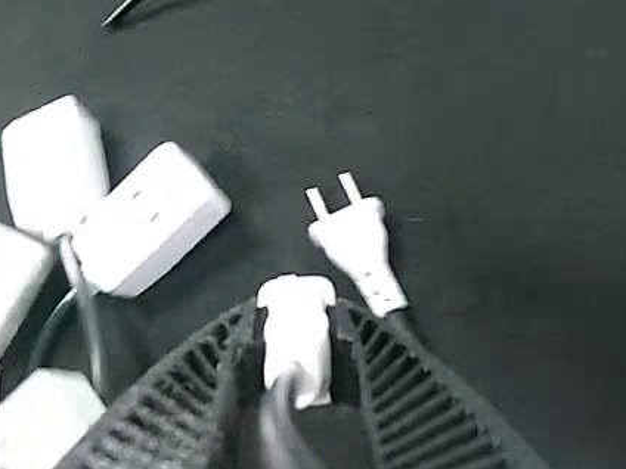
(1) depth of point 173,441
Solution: Somewhere near 3.7 inches.
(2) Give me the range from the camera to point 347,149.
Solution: About 9.5 inches from the camera.
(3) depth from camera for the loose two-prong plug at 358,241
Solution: About 8.6 inches from the camera.
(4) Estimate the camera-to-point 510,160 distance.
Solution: It's roughly 8.8 inches from the lens.
